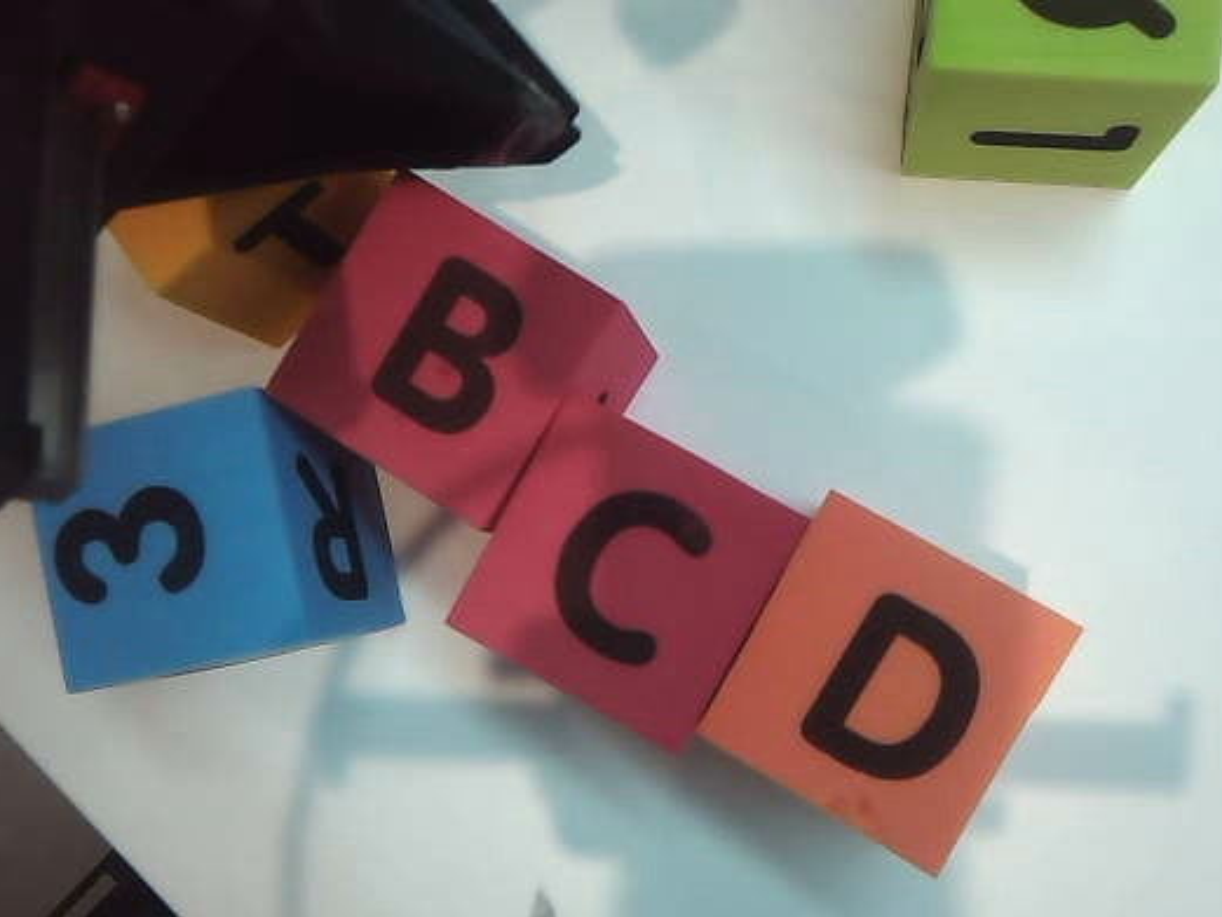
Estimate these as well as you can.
To bring the red block at <439, 352> toward the lime-green cube at <1040, 92>, should the gripper drag it rightward in the image? yes
If this photo were rotated 180 degrees, which would then sit nearer the bottom edge, the yellow-orange block at <894, 669> or the red block at <439, 352>? the red block
If the arm picks up objects in order from the right of the image to the left, which does it grab first, the red block at <439, 352> or the lime-green cube at <1040, 92>? the lime-green cube
Listing the blue block at <205, 545> and the yellow-orange block at <894, 669> by position from left to right, someone accidentally reversed the order. Which ended up first, the blue block at <205, 545> or the yellow-orange block at <894, 669>? the yellow-orange block
